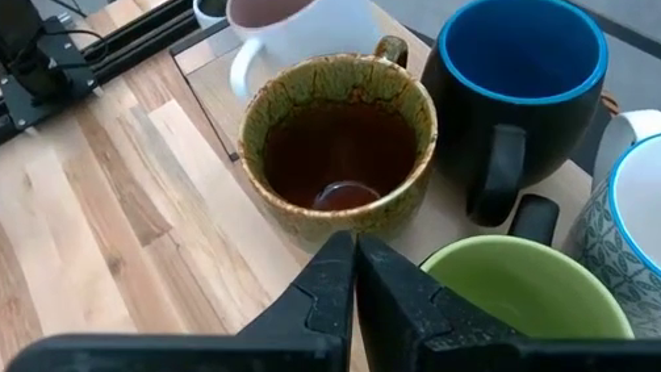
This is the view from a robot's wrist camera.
Operator: Estimate the camera's range to pixel (137, 113). In millimeters, please. Roughly is fine. Leave out the unit.
Robot: 607
Operator: Pixel (124, 136) nearer to the lens than pixel (82, 312)? True or false?
Robot: False.
Operator: Compared with pixel (154, 117), is pixel (95, 280) farther from the camera? True or false?
Robot: False.
